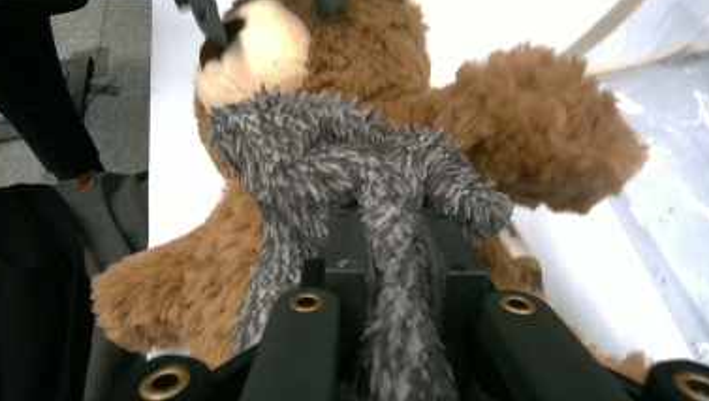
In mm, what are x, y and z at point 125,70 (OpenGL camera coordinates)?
(-729, 412, -1283)

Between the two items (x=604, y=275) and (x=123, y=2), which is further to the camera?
(x=123, y=2)

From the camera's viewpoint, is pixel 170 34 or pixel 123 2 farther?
pixel 123 2

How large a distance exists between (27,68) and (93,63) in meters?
1.104

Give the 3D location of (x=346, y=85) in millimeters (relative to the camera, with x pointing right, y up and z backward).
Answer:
(-3, 46, -163)

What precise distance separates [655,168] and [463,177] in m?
0.224

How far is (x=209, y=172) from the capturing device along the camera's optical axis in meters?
0.270

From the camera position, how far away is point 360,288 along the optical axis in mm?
72

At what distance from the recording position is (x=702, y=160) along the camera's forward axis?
0.859ft

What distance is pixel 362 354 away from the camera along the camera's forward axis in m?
0.072

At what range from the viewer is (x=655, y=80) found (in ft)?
0.974

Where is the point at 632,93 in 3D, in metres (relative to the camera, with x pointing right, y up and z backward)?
(0.197, 0.076, -0.292)

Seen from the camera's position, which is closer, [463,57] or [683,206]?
[683,206]

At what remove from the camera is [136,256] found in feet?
0.579

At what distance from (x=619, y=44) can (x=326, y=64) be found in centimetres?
27.1

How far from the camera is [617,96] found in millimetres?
291

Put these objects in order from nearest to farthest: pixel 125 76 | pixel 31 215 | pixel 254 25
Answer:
pixel 254 25 < pixel 31 215 < pixel 125 76

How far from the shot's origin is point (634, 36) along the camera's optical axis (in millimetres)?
320

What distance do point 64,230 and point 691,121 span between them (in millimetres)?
486

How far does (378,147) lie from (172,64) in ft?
0.872

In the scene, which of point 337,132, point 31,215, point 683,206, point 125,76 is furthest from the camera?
point 125,76

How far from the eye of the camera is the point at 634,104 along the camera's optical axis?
28.7cm

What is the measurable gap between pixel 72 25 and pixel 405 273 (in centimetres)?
176.8
